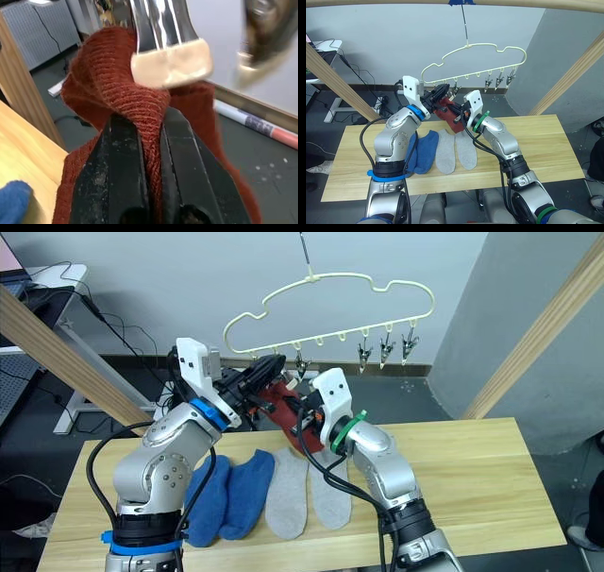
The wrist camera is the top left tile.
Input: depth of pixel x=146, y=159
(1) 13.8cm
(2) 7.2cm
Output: 2
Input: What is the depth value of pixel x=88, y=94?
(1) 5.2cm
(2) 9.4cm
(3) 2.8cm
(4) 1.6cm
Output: 2
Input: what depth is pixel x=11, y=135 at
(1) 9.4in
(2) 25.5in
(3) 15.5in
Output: 3
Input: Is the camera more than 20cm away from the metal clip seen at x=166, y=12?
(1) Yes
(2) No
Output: 2
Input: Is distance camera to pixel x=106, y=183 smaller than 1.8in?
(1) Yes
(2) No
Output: 2
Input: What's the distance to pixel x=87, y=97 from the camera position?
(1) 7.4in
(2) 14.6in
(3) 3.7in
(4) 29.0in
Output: 3
